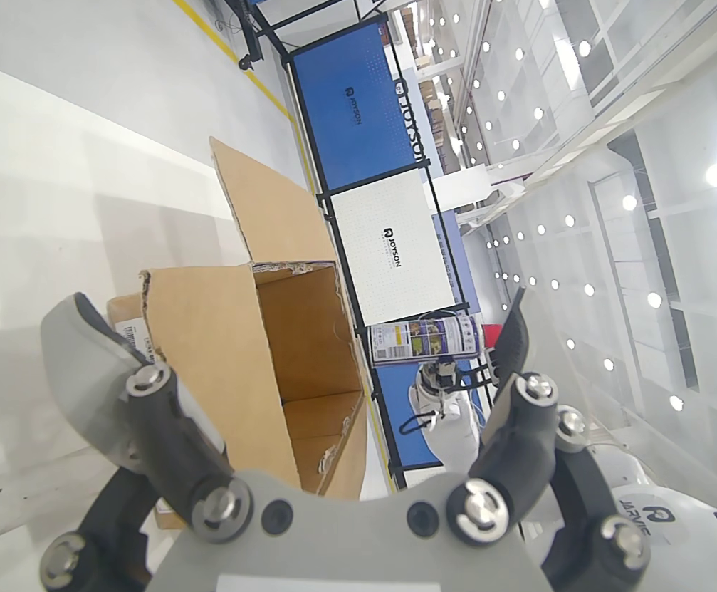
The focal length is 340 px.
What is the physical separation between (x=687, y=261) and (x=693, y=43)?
2.43 metres

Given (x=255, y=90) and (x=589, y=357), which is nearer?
(x=255, y=90)

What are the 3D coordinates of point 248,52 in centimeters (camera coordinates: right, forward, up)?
(-79.9, 232.5, 177.3)

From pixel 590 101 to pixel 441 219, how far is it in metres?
3.23

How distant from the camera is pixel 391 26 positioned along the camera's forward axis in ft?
10.46

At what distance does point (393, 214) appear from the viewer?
3.17 m

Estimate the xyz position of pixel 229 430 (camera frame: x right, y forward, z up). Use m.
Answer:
(-0.081, 0.214, -0.084)

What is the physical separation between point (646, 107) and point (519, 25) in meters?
2.41

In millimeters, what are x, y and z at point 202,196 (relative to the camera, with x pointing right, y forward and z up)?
(-240, 508, 152)

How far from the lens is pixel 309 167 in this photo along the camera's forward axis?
10.848 feet

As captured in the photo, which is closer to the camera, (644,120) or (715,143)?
(715,143)

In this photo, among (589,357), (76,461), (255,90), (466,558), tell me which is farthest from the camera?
(589,357)

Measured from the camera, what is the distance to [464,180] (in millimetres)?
5282

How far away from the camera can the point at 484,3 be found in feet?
15.76

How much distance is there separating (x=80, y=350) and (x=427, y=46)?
293.18 inches

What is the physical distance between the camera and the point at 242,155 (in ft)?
1.09

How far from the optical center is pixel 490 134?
6.32 m

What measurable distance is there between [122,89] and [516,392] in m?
1.67

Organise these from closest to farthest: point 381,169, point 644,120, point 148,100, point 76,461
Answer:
point 76,461, point 148,100, point 381,169, point 644,120

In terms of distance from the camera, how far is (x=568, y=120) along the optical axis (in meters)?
4.66

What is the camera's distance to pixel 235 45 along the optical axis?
230.6 centimetres

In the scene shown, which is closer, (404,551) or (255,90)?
(404,551)

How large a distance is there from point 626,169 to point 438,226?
10.898ft
